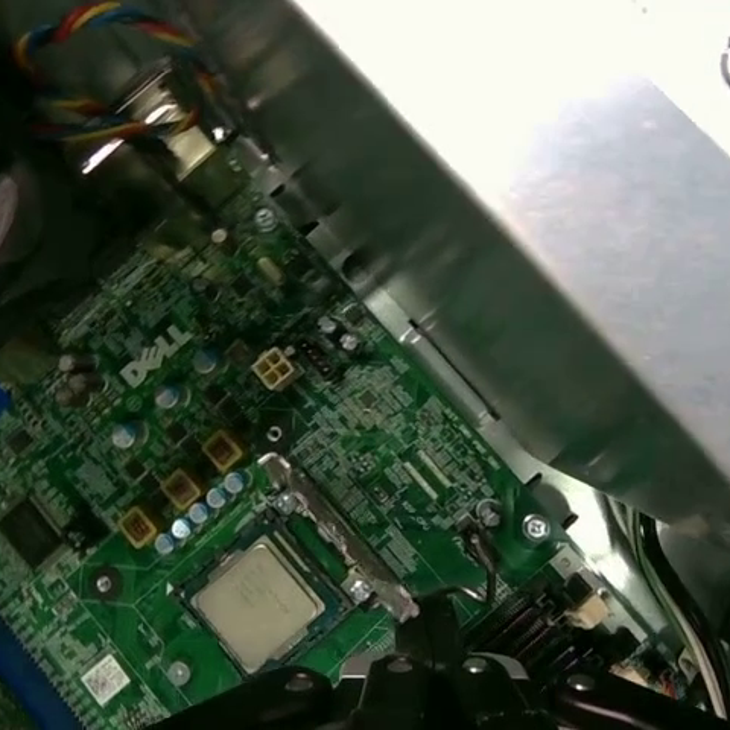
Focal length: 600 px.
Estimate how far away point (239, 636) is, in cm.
18.6
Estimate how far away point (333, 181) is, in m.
0.121
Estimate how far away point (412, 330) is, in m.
0.201
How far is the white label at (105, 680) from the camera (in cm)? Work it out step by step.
Real size ~ 1.3 cm
Opposite edges: (91, 693), (121, 667)
Size in the image = sqrt((121 - 91)**2 + (693 - 667)**2) = 40 px
Depth = focal length * real size / size in the image = 600 * 1.3 / 40 = 19.5 cm
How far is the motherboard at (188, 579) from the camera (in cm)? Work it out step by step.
Real size ~ 15.9 cm
Opposite edges: (57, 694), (425, 373)
Size in the image = sqrt((425 - 57)**2 + (694 - 373)**2) = 488 px
Depth = focal length * real size / size in the image = 600 * 15.9 / 488 = 19.5 cm
